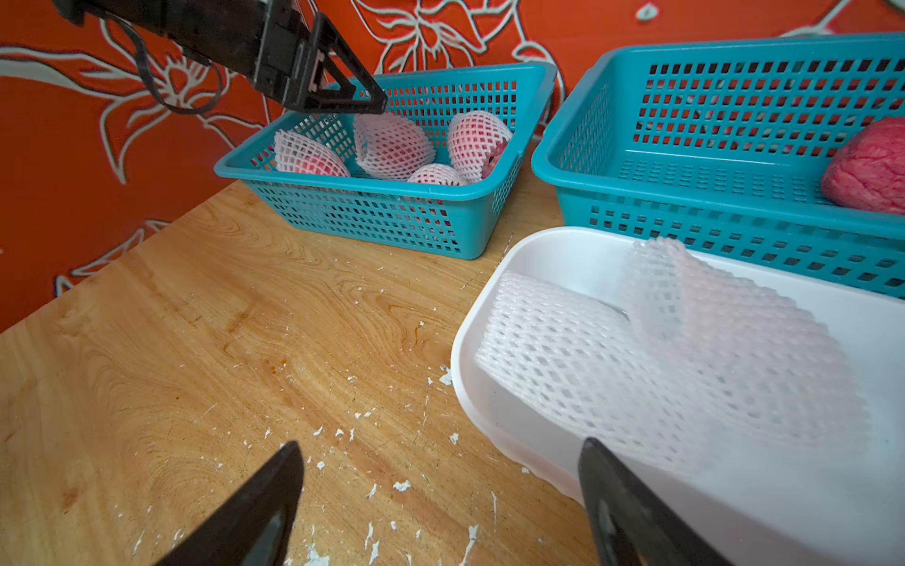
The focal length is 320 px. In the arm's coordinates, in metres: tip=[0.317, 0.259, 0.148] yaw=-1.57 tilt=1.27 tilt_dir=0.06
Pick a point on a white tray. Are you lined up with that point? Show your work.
White tray: at (777, 505)
Where the gripper would land if lowered straight down: (485, 541)
Error right in the image ~ 0.158 m
Error up in the image ~ 0.011 m
Image right, in the arm's axes = (cos(yaw), sin(yaw)) = (cos(-1.57), sin(-1.57)) = (0.001, -1.000)
Image up, in the arm's axes = (-sin(yaw), cos(yaw)) = (1.000, 0.001)
Move = error right * image right + error up * image up = 0.158 * (0.001, -1.000) + 0.011 * (1.000, 0.001) = (0.011, -0.158) m
Target = tip + move = (0.317, 0.259) + (0.011, -0.158) = (0.328, 0.101) m
Distance to move = sqrt(0.011**2 + (-0.158)**2) = 0.158 m
Lined up (within 0.02 m)? 0.158 >= 0.02, so no
